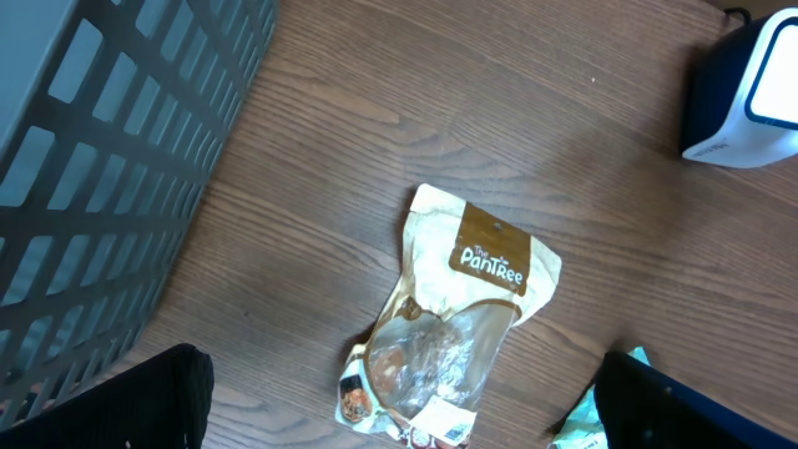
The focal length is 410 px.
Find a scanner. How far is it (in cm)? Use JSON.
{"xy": [748, 86], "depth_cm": 34.7}
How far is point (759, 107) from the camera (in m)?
0.350
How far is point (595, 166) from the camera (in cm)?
40.2
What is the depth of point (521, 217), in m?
0.390
